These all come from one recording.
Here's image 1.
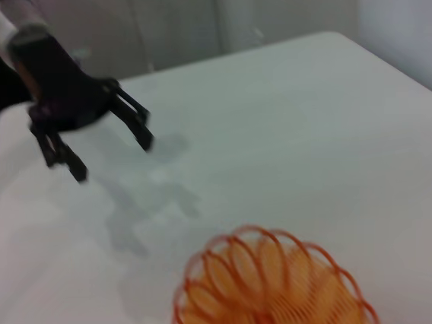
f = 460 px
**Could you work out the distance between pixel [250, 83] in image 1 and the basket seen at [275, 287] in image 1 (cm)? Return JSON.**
{"result_cm": 41.3}

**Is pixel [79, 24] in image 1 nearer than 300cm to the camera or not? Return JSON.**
{"result": true}

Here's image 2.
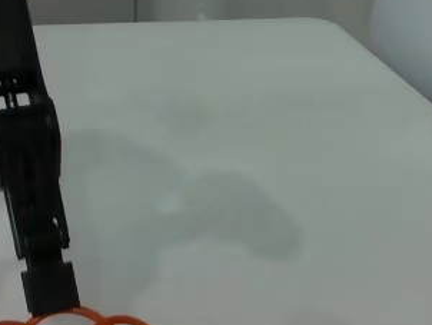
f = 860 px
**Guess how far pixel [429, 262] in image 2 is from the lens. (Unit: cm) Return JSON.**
{"result_cm": 51.9}

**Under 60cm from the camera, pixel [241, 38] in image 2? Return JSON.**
{"result": false}

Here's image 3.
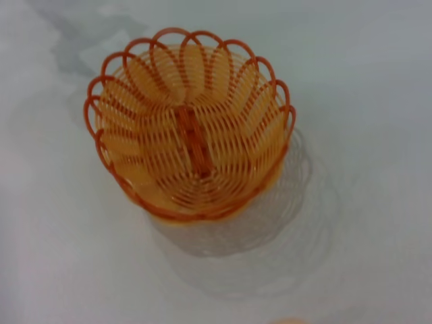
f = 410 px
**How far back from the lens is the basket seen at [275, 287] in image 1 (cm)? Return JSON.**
{"result_cm": 38.2}

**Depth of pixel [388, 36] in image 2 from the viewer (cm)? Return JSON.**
{"result_cm": 84.1}

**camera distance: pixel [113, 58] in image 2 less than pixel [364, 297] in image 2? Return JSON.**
{"result": false}

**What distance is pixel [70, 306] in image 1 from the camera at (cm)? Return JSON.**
{"result_cm": 42.0}

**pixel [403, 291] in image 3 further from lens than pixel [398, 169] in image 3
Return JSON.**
{"result": false}

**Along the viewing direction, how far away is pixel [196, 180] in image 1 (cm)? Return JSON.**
{"result_cm": 54.5}

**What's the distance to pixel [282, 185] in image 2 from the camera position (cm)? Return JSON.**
{"result_cm": 58.1}

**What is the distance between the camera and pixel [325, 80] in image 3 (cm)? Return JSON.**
{"result_cm": 38.3}

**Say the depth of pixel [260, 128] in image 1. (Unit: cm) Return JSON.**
{"result_cm": 62.0}

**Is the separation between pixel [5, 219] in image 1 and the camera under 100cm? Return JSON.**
{"result": true}

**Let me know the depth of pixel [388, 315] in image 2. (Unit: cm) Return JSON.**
{"result_cm": 47.0}

